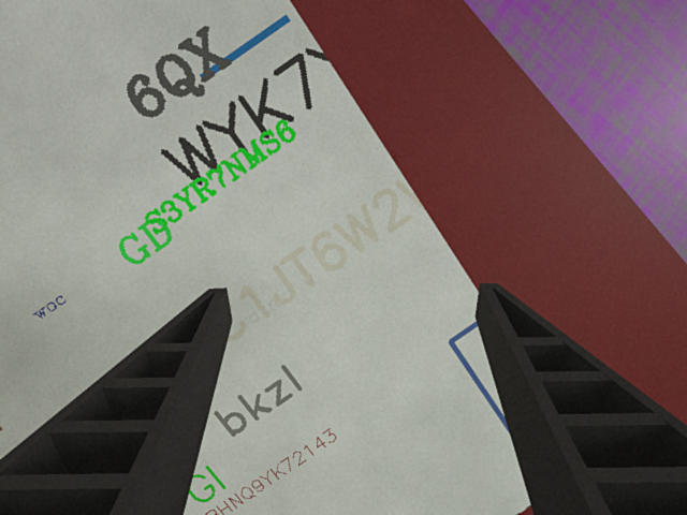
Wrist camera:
Judging by eye, the book seen at (259, 207) is 151mm from the camera.
Judging by eye, pixel (349, 489) is 167mm from the camera.
Judging by eye, pixel (658, 155) is 172mm from the camera.
Judging by eye, pixel (15, 211) is 145mm from the camera.
Judging by eye, pixel (64, 330) is 151mm from the camera.
Judging by eye, pixel (563, 159) is 168mm from the camera.
The scene depth at pixel (131, 148) is 145mm.
From the lens, pixel (625, 158) is about 171mm away.
